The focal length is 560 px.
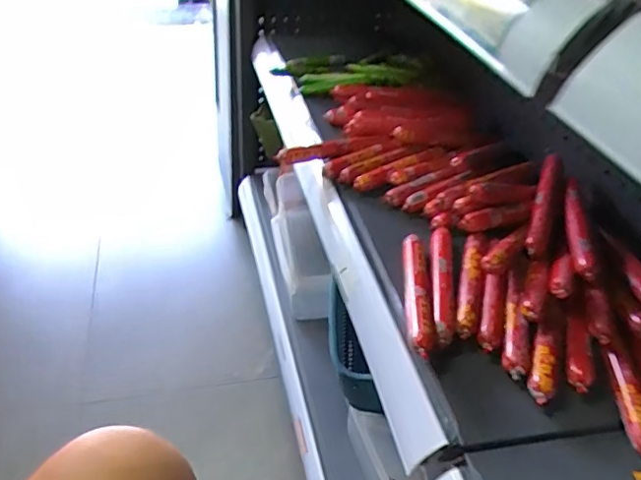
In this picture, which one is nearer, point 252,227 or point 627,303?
point 627,303

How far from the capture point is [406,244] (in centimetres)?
54.6

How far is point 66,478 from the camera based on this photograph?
0.417 meters

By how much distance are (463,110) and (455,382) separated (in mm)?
355

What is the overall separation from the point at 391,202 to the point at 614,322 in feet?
0.801

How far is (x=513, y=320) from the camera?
1.571 feet

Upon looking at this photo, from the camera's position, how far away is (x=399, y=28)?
0.765 metres

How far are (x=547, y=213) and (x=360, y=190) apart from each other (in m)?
0.192

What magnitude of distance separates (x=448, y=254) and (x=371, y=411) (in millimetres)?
258

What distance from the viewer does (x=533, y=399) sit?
43.5cm

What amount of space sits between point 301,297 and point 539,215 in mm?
408

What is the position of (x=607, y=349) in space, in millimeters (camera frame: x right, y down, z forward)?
(230, 88, 461)

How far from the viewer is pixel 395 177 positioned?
627 millimetres

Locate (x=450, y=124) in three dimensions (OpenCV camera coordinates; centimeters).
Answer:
(15.5, -13.9, 67.6)

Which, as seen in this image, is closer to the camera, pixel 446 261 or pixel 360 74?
pixel 446 261

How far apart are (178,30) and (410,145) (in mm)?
960

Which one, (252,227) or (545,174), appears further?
(252,227)

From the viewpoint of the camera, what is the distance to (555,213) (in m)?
0.560

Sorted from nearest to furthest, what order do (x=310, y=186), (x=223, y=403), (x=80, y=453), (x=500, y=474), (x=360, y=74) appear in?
(x=500, y=474) → (x=80, y=453) → (x=310, y=186) → (x=360, y=74) → (x=223, y=403)

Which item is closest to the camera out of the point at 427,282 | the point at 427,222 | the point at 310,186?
the point at 427,282

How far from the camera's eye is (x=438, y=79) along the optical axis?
783mm

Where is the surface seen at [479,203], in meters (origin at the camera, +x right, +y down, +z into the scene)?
(0.156, -0.037, 0.561)

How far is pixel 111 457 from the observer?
43.8 cm
